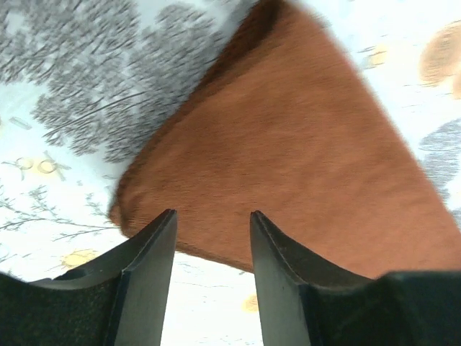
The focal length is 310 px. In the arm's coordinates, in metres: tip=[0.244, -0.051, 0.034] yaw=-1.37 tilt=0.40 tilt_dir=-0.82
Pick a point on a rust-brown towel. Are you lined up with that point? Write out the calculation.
Rust-brown towel: pixel (279, 143)
Where the gripper would land: (193, 176)
Offset right in the picture ≈ 0.052 m
Offset up in the picture ≈ 0.011 m
Picture right, in the arm's axes = (cos(yaw), sin(yaw)) = (cos(-1.37), sin(-1.37)) = (0.199, -0.980)
Picture up, in the arm's axes = (-sin(yaw), cos(yaw)) = (0.980, 0.199)
Move = offset right · picture right + offset up · picture up = 0.052 · (0.199, -0.980) + 0.011 · (0.980, 0.199) = (0.021, -0.049) m
Target = tip + move = (0.244, -0.051) + (0.021, -0.049) = (0.265, -0.100) m
Length of the move = √(0.021² + (-0.049)²) = 0.053 m
Lined up (within 0.02 m)? 0.053 ≥ 0.02, so no
